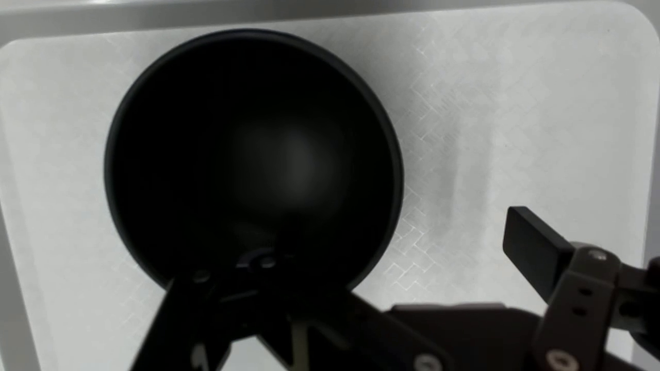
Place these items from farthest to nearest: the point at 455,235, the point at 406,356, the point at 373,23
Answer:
the point at 455,235, the point at 373,23, the point at 406,356

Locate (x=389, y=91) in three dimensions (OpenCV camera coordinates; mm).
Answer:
(30, -49, 206)

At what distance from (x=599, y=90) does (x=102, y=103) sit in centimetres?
27.3

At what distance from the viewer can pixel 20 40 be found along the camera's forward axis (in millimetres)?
202

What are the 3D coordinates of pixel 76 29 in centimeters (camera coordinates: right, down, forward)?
(-13.5, -8.0, 19.8)

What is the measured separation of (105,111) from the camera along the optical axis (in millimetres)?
210

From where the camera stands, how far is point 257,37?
143 mm

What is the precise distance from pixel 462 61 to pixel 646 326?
0.144 meters

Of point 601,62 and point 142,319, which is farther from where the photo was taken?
point 142,319

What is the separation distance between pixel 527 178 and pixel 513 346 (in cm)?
15.8

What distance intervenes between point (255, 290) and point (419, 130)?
0.458 ft

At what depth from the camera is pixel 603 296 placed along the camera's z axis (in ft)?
0.289

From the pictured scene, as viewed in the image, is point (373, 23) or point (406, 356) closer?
point (406, 356)

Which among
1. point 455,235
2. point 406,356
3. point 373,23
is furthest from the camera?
point 455,235

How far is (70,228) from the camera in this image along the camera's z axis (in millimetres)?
223

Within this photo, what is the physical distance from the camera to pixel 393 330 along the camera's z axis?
0.079 m

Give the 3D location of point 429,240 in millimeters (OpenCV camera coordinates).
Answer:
(57, 35, 223)

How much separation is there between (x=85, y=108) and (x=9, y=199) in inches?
2.88

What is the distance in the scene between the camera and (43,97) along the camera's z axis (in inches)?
8.19

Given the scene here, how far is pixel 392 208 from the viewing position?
156 mm

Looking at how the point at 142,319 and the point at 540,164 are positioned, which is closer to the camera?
the point at 540,164

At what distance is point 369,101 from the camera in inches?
5.81

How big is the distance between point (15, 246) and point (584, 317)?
284 mm
